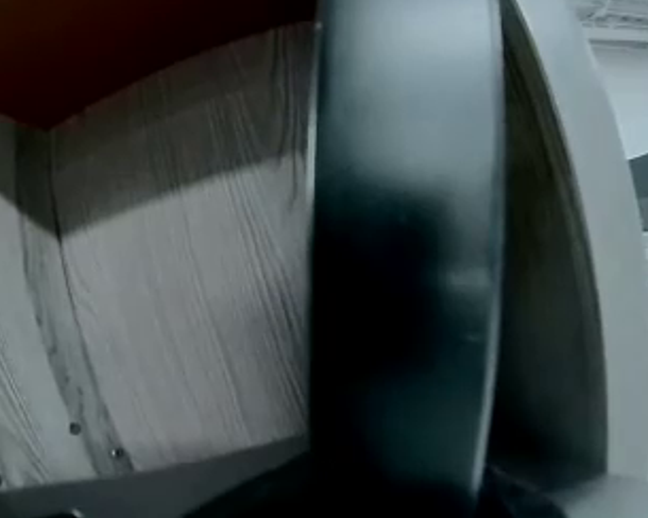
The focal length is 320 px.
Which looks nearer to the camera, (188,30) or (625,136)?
(188,30)

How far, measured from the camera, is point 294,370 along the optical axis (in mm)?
177

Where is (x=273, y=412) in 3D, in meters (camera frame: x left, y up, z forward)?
(0.032, -0.090, 0.180)

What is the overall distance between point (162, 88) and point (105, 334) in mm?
161

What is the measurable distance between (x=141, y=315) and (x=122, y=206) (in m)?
0.068

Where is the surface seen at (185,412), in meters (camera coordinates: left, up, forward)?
(0.089, -0.096, 0.188)

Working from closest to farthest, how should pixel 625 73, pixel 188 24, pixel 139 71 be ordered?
pixel 188 24
pixel 139 71
pixel 625 73

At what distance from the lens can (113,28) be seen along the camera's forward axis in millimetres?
137

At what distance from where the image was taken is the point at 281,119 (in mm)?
174

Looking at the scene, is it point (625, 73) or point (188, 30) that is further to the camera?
point (625, 73)

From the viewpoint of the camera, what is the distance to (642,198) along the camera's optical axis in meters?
1.615

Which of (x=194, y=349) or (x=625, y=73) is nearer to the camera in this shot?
(x=194, y=349)

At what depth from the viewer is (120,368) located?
0.194 m

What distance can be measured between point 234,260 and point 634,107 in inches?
157.49

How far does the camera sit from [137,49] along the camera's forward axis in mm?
159

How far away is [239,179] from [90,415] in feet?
0.605

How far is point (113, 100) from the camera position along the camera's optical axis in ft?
0.622

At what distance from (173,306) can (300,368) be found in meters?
0.084

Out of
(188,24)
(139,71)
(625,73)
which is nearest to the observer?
(188,24)

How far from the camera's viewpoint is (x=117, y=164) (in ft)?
0.622

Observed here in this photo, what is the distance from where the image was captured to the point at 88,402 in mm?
186

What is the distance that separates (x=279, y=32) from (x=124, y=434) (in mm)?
282

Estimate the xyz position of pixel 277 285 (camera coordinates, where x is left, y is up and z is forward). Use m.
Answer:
(0.026, -0.015, 0.177)
